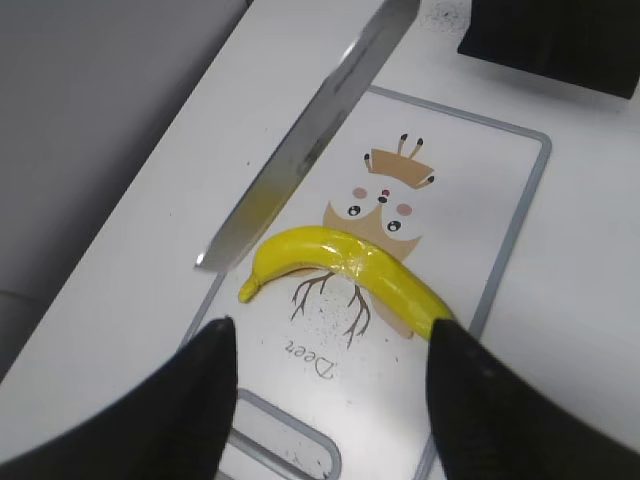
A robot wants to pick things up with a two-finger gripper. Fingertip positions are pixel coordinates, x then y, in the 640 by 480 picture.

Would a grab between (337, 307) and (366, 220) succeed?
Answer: Yes

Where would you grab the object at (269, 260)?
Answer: [[340, 296], [355, 227]]

